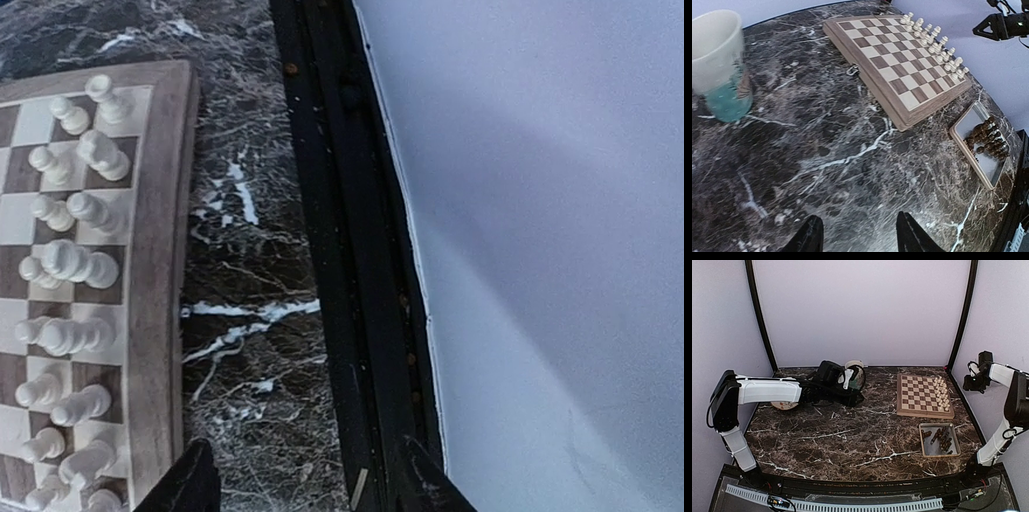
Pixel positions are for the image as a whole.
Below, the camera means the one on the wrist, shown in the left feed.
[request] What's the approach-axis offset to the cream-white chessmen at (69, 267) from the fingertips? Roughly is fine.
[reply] Around 3 inches.
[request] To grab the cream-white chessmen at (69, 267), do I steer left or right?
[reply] Left.
